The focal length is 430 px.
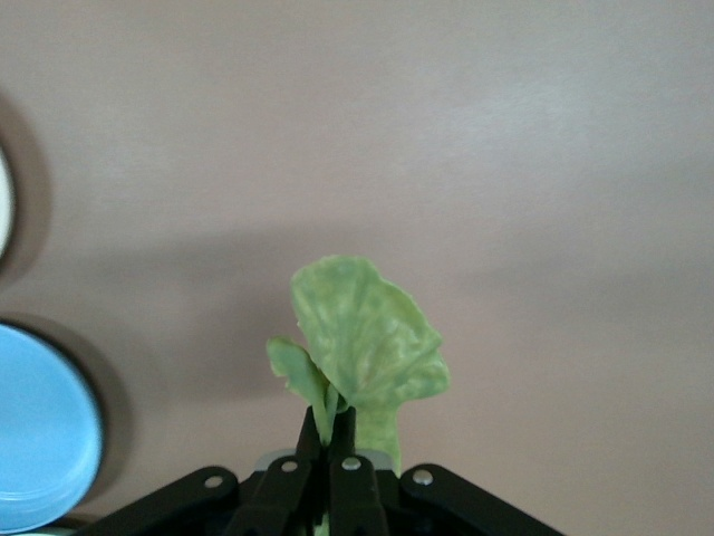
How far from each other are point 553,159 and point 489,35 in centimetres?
10.5

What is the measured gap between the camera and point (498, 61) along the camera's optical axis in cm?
32.1

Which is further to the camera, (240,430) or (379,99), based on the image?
(240,430)

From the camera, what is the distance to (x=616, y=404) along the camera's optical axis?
375 millimetres

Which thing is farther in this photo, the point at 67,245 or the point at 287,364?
the point at 67,245

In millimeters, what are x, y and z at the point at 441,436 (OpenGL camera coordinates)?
(73, -148, -384)

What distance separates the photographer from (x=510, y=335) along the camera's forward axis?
1.195 feet

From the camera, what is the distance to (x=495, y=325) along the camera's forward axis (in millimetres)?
363

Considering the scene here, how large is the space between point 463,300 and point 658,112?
20.6 cm

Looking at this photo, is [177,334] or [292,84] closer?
[292,84]

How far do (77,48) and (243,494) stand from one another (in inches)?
14.24

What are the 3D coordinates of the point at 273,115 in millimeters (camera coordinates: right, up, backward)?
(-66, 119, -332)

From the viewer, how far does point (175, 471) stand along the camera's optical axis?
39.7cm

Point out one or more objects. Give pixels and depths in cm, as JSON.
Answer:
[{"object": "lettuce", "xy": [363, 341], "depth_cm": 15.2}]

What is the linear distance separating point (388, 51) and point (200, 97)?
14.8 cm

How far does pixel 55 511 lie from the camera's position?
380 mm

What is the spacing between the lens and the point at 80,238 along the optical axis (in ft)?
1.164

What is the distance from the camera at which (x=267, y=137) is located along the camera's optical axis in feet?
1.102
